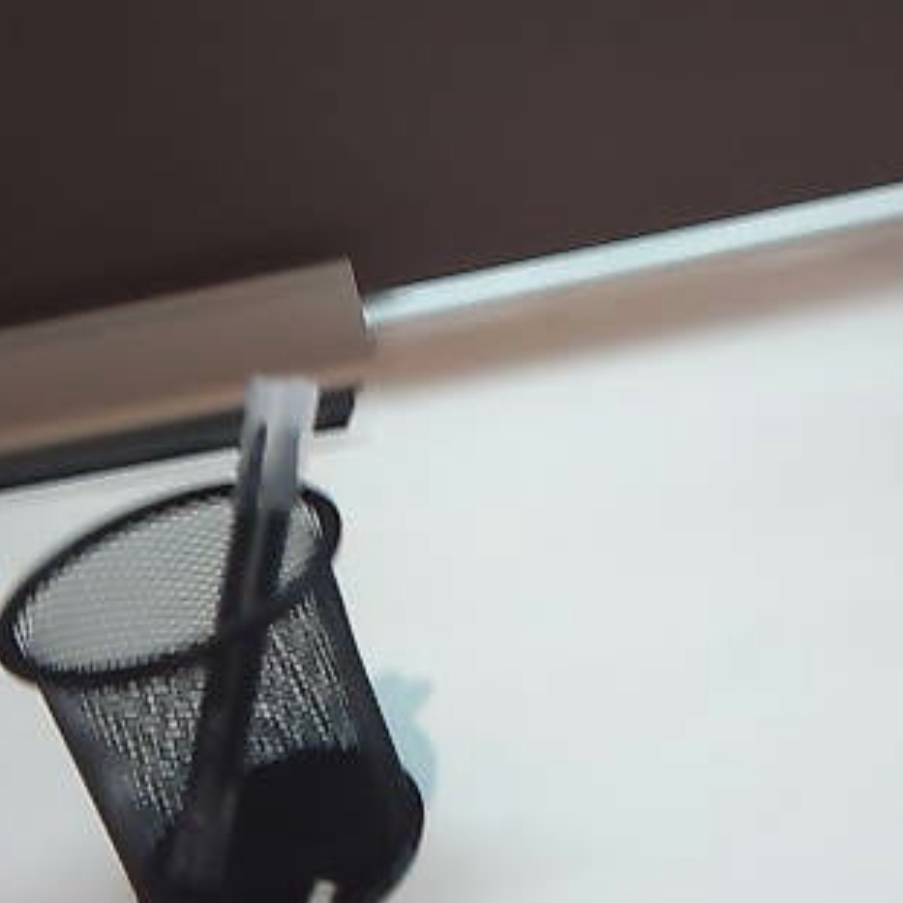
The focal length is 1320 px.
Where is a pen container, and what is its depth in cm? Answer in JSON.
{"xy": [111, 628], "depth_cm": 37.1}
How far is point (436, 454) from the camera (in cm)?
59.5
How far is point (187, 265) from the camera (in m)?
0.742
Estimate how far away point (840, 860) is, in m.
0.331
